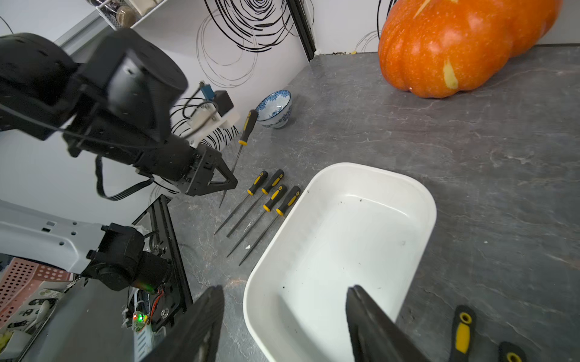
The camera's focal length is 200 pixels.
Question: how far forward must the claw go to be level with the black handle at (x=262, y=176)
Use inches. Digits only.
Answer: 14

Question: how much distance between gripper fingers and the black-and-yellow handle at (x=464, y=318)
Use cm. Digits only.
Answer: 22

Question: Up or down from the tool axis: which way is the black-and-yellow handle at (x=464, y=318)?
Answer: down

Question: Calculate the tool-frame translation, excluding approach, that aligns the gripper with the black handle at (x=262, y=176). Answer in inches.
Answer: left: 2, then down: 4

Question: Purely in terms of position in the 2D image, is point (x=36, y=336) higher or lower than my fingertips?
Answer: lower

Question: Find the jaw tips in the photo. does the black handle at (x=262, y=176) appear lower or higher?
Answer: higher

